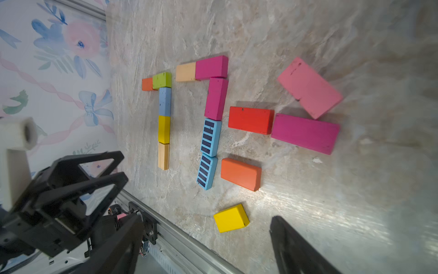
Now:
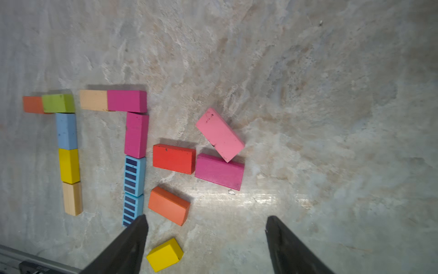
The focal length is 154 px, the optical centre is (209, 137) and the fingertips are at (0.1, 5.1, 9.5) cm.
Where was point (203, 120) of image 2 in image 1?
[288, 72]
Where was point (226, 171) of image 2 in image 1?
[313, 130]
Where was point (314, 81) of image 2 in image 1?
out of view
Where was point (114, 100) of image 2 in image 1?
[201, 68]
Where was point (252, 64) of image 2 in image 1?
out of view
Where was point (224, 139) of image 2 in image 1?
[313, 91]
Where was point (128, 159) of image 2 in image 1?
[206, 122]
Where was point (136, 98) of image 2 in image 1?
[219, 62]
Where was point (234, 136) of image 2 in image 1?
[328, 86]
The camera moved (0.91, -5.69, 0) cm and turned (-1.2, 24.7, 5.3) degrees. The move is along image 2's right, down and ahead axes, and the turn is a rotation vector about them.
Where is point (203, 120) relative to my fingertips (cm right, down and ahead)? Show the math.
Same point in image 1: (288, 72)
Lens distortion: small
Corrected for the turn = (288, 72) rotated by (1.2, -24.7, -5.3) degrees = (210, 72)
Shift in y = 72 - 120 = -48 px
Pixels from centre = 72 - 137 = -65 px
Depth = (focal length * move down - pixels from centre * move ahead) / shift = (154 * (-5.69) - (-65) * 0) / (-48) = (-876.26 - 0) / (-48) = -876.26 / (-48) = 18.3 cm
Right of the camera ≈ -0.7 cm
Down from the camera ≈ -1.8 cm
From the fingertips = (right, down, depth) - fingertips = (-0.7, -1.8, 18.3) - (0.1, 5.1, 9.5) = (-0.8, -6.9, 8.8) cm
Between the fingers? no
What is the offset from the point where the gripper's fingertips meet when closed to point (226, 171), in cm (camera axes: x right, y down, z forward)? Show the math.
Same point in image 1: (313, 130)
Lens distortion: small
Corrected for the turn = (313, 130) rotated by (1.2, -24.7, -5.3) degrees = (233, 123)
Shift in y = 123 - 171 = -48 px
Pixels from centre = 123 - 137 = -14 px
Depth = (focal length * move down - pixels from centre * move ahead) / shift = (154 * (-5.69) - (-14) * 0) / (-48) = (-876.26 - 0) / (-48) = -876.26 / (-48) = 18.3 cm
Right of the camera ≈ 2.1 cm
Down from the camera ≈ 3.8 cm
From the fingertips = (right, down, depth) - fingertips = (2.1, 3.8, 18.3) - (0.1, 5.1, 9.5) = (2.0, -1.3, 8.8) cm
Between the fingers? no
